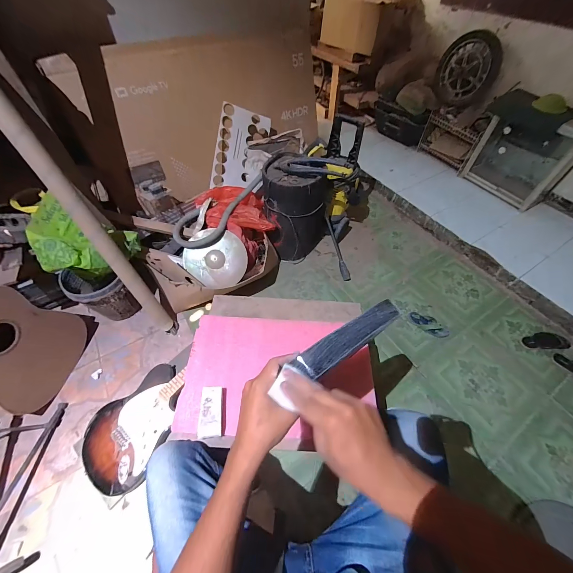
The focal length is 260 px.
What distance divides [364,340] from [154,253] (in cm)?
108.0

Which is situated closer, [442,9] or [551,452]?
[551,452]

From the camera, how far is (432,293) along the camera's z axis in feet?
4.709

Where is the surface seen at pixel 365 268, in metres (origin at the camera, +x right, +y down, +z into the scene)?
(0.460, -0.105, 1.530)

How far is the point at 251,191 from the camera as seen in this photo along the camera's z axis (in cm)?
143.6

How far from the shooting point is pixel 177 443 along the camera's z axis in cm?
59.5

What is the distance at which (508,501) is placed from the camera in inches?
35.36

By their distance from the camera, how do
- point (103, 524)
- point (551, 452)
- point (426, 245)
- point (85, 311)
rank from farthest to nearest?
point (426, 245)
point (85, 311)
point (551, 452)
point (103, 524)

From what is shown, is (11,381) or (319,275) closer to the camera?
(11,381)

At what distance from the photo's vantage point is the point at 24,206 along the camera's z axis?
106.1 centimetres

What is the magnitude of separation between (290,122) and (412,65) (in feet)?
4.326

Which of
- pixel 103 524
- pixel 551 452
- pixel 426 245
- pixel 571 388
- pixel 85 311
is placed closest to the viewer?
pixel 103 524

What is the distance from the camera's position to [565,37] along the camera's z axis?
4.642ft

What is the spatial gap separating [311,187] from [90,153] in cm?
102.5

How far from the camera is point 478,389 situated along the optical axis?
3.711 ft

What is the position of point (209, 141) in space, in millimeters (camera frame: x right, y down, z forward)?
(-424, -798, 1449)

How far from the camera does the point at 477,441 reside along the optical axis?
3.328ft

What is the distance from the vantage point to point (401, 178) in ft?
6.344

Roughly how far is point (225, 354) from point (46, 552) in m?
0.845

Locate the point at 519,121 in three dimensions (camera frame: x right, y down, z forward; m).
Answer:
(1.391, -0.987, 1.569)

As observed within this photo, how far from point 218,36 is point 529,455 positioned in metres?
2.237

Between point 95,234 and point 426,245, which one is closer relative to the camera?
point 95,234

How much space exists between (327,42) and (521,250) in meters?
2.057
